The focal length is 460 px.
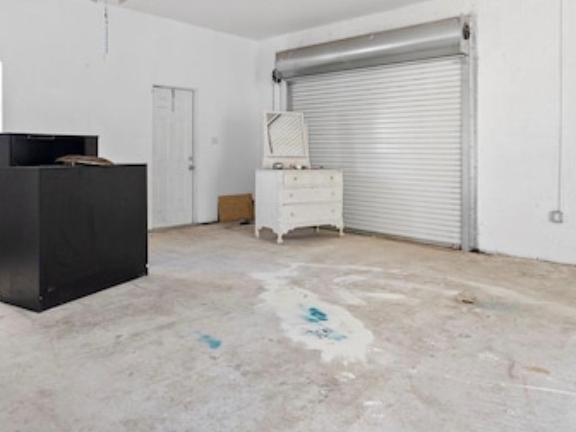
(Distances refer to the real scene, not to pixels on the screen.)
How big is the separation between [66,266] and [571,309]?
3709 mm

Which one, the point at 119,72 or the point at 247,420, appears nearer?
the point at 247,420

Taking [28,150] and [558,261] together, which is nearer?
[28,150]

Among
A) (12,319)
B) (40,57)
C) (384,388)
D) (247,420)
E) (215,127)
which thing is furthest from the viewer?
(215,127)

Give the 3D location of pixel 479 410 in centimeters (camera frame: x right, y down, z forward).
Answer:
(80, 82, 231)

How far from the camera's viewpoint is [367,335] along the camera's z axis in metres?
3.07

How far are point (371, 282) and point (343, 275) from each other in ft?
0.94

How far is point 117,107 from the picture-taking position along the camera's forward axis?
5638 mm

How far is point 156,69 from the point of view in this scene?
6017mm

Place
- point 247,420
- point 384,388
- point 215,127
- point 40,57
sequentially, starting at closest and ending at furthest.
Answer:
point 247,420 → point 384,388 → point 40,57 → point 215,127

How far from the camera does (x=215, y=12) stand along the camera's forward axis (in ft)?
19.1

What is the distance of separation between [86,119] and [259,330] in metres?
3.81

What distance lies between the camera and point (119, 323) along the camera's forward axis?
9.80 ft

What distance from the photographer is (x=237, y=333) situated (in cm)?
296

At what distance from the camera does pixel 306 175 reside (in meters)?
6.00

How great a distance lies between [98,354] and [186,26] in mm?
5228

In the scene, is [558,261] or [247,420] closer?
[247,420]

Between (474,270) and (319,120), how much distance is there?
316 centimetres

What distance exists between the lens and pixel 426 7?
579cm

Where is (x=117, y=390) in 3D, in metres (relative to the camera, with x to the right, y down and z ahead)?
(-0.83, 0.81, 2.20)

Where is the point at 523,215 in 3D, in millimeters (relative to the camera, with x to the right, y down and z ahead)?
(2496, -80, 5505)

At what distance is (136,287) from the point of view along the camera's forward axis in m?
3.76

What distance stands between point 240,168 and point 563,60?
446 centimetres
